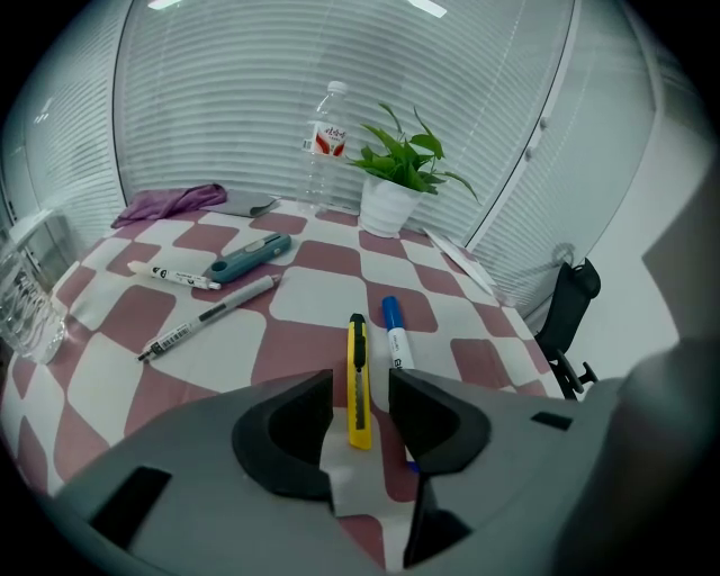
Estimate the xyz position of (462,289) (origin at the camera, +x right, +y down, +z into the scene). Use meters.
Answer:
(0.172, 0.003, 0.260)

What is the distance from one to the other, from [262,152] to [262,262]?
0.31 m

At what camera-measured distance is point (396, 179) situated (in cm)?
23.7

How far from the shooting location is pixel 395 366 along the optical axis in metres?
0.13

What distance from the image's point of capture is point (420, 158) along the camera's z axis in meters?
0.23

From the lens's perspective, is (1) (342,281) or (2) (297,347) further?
(1) (342,281)

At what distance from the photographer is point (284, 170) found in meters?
0.32

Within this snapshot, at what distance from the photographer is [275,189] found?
349 mm

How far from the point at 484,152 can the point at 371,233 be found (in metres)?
0.39

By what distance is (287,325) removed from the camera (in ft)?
0.45

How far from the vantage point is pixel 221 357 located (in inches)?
3.93

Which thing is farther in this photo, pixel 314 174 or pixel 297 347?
pixel 314 174

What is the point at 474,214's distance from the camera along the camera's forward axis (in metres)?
0.43

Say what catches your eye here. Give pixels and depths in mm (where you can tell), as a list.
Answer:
- potted plant (396, 181): 240 mm
- white marker (170, 273)
- blue marker (394, 332): 145 mm
- grey pen (208, 318): 115 mm
- yellow utility knife (358, 395): 106 mm

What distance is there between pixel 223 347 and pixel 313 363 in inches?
2.82

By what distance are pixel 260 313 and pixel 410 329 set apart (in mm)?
146

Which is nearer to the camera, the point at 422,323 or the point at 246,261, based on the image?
the point at 246,261

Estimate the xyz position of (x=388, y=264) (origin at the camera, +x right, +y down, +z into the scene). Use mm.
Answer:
(42, -33, 246)
